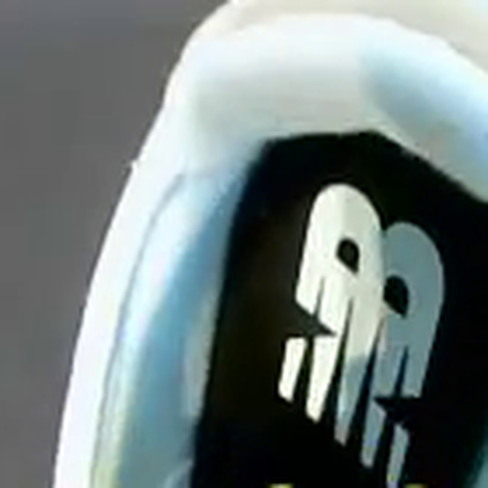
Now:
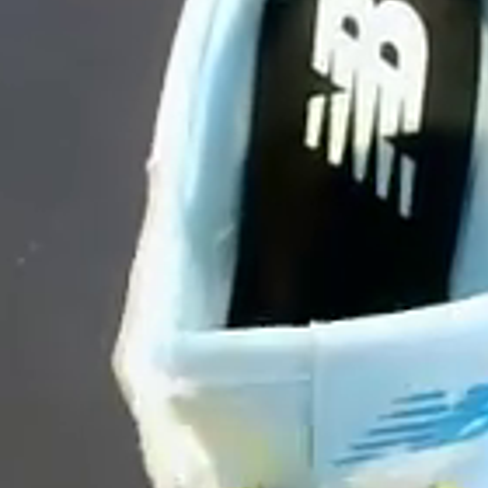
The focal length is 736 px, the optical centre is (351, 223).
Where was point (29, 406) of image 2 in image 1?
out of view
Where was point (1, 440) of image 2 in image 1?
out of view
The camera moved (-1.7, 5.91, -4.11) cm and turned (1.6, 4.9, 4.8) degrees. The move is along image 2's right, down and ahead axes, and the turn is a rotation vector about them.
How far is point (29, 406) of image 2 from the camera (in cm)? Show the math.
In image 1: out of view, so can't triangulate
Depth by eye ≈ 22.9 cm
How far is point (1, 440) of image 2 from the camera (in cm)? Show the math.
In image 1: out of view, so can't triangulate
Depth by eye ≈ 22.9 cm
